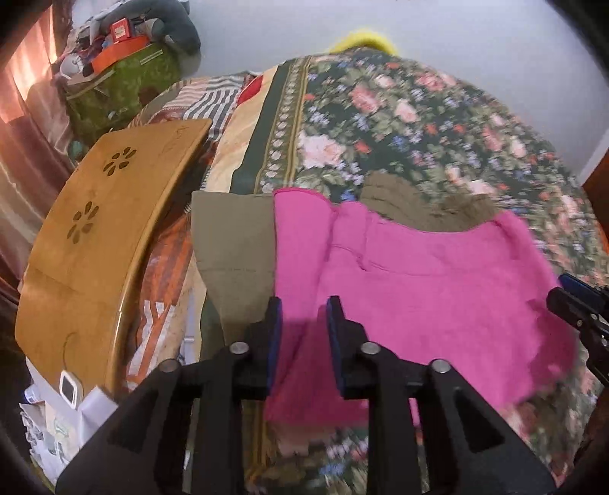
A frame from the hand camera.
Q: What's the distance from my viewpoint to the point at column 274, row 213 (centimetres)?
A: 16.8
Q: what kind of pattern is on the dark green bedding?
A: floral
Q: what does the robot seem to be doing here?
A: folding or handling clothes on a bed
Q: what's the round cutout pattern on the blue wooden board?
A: the board isn't blue, it's a light brown wood color with flower-like cutouts.
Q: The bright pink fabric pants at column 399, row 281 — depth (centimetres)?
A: 14.6
